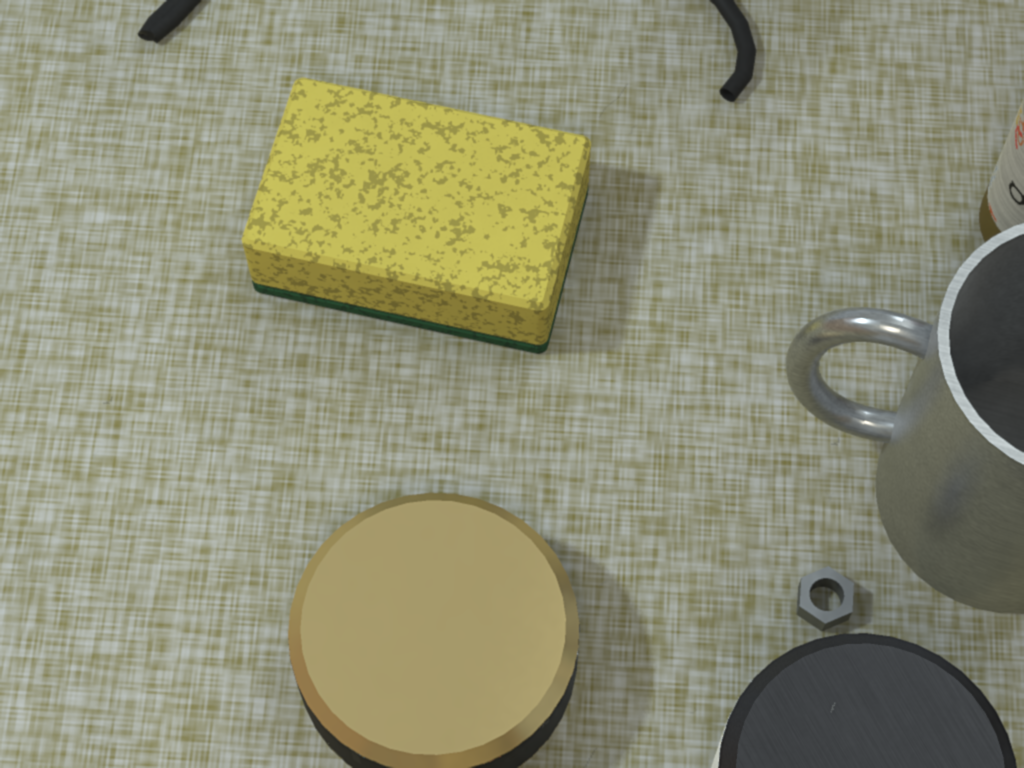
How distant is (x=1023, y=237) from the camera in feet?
1.895

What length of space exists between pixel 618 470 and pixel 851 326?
0.359 ft

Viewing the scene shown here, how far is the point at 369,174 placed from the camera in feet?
2.192

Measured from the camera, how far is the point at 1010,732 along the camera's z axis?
0.628 meters

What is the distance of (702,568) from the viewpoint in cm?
65.0

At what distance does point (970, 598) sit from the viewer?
63.9cm

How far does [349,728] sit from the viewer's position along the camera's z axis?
594mm

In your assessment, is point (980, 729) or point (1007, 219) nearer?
point (980, 729)

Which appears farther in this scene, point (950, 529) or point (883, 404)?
point (883, 404)

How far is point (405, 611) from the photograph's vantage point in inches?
23.93

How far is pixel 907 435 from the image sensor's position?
23.91 inches

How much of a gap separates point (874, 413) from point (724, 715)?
103mm

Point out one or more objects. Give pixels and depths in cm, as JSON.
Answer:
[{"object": "mug", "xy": [937, 433], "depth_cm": 57.7}, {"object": "sponge", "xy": [418, 214], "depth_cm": 66.2}]

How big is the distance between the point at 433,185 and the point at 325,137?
0.129 feet

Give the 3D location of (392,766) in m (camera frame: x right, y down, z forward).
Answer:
(-0.034, 0.108, 0.593)

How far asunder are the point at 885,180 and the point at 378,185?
0.173m

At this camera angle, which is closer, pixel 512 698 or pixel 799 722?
pixel 799 722

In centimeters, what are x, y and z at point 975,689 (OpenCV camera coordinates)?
(11.6, 7.6, 52.3)
